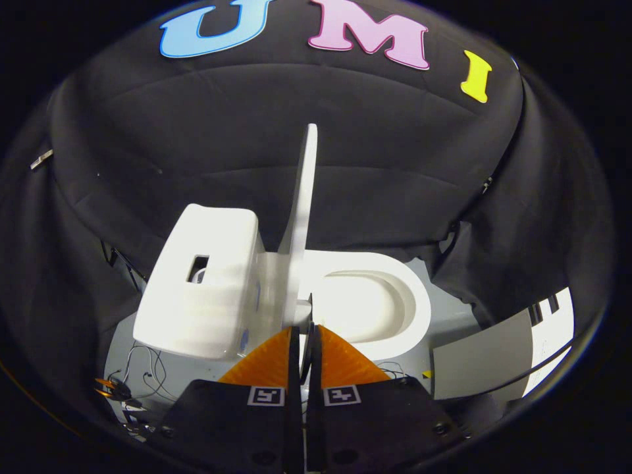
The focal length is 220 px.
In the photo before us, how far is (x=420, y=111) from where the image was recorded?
0.502m

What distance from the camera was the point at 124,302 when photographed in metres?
0.761

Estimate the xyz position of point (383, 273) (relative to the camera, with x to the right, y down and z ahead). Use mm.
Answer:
(214, 130, 650)

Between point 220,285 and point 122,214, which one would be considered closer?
point 220,285

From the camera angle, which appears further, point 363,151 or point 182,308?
point 363,151

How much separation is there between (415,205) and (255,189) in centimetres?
66.9

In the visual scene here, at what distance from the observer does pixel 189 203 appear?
65.3cm

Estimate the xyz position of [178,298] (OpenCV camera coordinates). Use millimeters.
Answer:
(-236, 120, 304)

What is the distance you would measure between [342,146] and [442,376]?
3.949 feet

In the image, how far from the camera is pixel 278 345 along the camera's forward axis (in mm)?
111

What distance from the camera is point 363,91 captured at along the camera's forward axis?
0.445 m

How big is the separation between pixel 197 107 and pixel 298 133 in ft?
0.964

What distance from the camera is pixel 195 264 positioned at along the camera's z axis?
0.376 m

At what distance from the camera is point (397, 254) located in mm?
1195

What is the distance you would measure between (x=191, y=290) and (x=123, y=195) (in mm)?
577

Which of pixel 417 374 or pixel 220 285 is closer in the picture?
pixel 220 285

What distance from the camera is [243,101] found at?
418mm

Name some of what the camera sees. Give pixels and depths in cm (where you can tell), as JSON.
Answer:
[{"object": "lid", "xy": [305, 197]}, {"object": "tank", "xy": [204, 276], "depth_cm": 35.2}, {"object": "grey panel", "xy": [477, 359]}, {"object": "bowl", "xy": [368, 303], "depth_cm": 68.6}]
